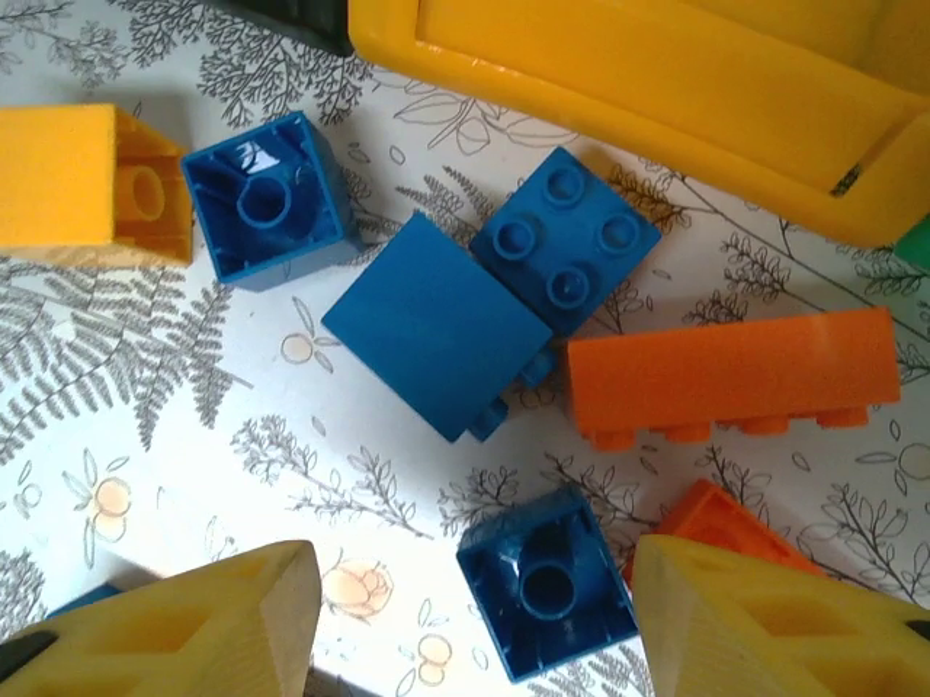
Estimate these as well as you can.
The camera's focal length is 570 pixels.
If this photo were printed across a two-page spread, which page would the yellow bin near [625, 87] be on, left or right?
right
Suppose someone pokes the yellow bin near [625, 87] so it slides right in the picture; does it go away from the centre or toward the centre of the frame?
away from the centre
